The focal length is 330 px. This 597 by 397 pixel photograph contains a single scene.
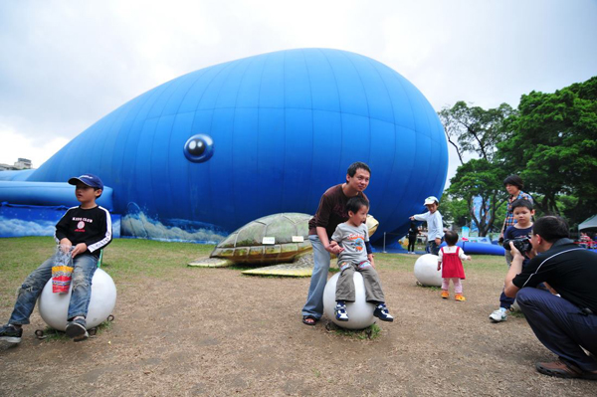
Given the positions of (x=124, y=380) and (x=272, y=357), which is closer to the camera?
(x=124, y=380)

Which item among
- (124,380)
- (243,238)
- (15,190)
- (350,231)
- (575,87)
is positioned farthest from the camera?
(575,87)

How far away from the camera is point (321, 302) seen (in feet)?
12.5

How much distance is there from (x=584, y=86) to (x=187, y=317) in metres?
24.7

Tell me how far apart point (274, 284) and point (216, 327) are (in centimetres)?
271

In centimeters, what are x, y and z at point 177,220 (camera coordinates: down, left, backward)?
(89, 491, -1326)

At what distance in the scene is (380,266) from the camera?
9609mm

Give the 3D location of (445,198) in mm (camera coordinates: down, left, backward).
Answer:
(0, -20760, -46188)

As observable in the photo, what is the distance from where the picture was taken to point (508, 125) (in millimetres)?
22312

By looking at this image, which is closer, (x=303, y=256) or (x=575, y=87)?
(x=303, y=256)

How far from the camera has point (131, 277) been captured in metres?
6.16

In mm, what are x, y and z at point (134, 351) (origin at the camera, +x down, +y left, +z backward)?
(1339, 1430, -2854)

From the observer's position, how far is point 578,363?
2480 millimetres

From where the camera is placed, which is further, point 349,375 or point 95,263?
point 95,263

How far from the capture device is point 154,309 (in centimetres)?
417

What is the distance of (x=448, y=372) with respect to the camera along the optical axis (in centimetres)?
259

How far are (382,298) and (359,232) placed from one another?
2.37ft

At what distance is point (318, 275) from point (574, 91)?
2382 centimetres

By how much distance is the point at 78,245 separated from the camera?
312 centimetres

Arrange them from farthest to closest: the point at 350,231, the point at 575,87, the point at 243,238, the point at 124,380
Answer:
the point at 575,87 > the point at 243,238 > the point at 350,231 > the point at 124,380

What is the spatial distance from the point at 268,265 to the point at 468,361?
6.20 m

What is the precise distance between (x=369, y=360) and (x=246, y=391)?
1.11 m

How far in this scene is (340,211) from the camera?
3.71 metres
